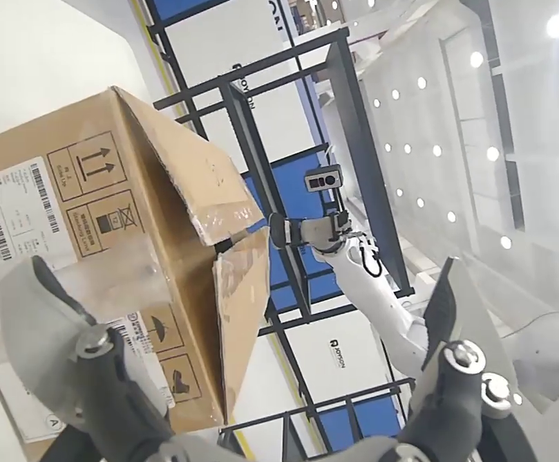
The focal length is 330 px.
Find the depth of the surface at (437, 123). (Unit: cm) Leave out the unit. 545
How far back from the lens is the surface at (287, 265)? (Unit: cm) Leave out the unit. 105
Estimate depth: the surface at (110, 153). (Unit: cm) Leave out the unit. 21
